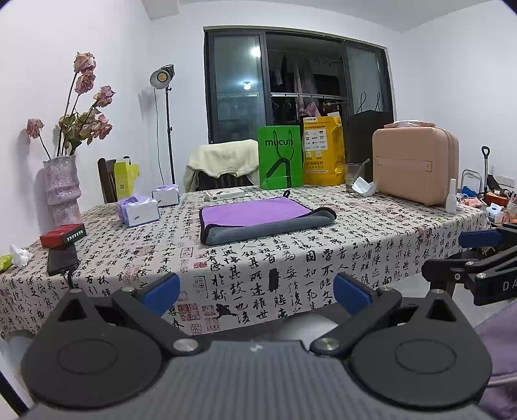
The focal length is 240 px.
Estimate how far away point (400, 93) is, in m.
2.425
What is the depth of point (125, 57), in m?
1.282
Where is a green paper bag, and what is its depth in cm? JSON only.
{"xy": [279, 142], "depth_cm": 96.1}
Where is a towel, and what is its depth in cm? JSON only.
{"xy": [236, 158], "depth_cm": 177.5}
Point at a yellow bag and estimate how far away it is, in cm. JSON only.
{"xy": [323, 143], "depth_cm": 97.1}
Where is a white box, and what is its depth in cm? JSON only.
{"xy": [165, 194], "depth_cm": 80.8}
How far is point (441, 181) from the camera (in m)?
0.526
